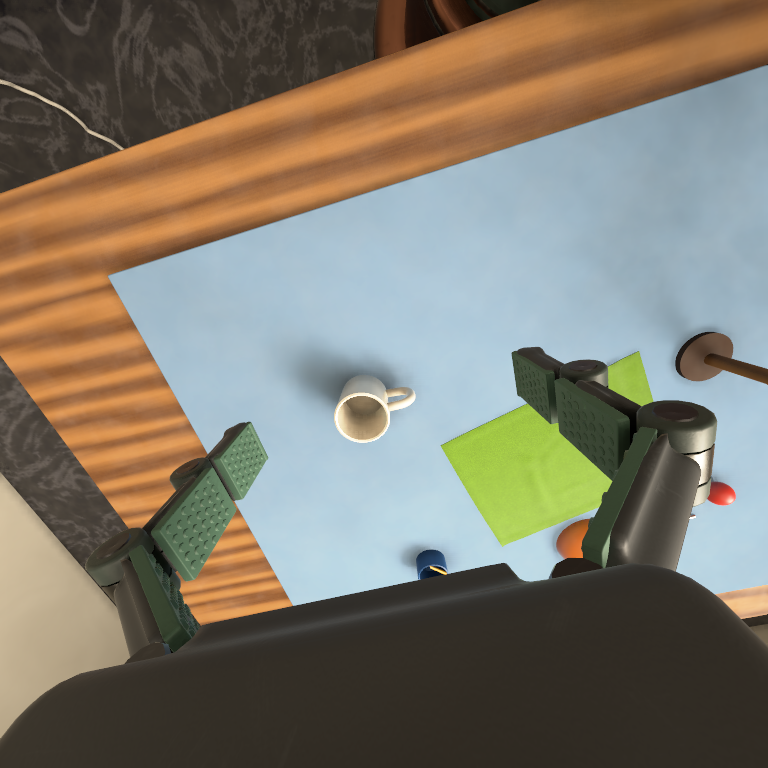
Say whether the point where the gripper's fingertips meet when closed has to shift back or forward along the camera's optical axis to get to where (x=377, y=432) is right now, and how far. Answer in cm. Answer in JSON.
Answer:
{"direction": "forward", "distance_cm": 23.6}

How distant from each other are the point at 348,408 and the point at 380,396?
82mm

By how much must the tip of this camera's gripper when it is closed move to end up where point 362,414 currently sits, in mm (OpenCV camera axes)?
(-30, 31, 292)

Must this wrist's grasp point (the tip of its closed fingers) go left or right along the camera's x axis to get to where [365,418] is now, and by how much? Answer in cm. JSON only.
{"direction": "left", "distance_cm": 2.5}

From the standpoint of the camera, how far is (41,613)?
141.6cm

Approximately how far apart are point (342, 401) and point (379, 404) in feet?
0.287

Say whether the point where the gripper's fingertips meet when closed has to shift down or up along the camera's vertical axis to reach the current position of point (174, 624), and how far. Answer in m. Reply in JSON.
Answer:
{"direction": "down", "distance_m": 0.040}

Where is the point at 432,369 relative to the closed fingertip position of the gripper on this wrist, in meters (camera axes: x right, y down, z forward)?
(0.068, -0.033, 0.275)

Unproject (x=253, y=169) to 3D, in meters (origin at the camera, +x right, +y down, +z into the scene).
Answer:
(-0.149, -0.245, 0.368)

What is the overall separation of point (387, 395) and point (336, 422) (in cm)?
8.3

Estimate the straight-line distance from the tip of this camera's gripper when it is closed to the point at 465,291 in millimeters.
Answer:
290

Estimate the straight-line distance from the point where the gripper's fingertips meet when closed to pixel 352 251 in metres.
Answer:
0.282

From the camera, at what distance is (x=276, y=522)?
54.1 centimetres

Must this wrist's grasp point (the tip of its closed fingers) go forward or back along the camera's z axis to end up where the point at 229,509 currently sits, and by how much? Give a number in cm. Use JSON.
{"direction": "back", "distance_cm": 3.3}

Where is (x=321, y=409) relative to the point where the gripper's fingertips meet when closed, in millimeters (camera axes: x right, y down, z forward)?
(-90, 24, 296)

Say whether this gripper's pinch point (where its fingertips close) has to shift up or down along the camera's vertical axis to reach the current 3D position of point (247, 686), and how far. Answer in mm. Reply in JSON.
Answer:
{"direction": "down", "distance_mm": 23}

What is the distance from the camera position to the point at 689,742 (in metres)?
0.025

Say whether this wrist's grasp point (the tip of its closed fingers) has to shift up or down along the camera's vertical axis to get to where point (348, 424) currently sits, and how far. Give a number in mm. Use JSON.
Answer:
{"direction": "down", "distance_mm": 41}

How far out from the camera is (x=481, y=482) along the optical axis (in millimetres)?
514

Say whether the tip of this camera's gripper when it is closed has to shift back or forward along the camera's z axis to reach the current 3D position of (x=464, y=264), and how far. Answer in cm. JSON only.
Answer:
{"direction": "forward", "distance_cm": 22.6}
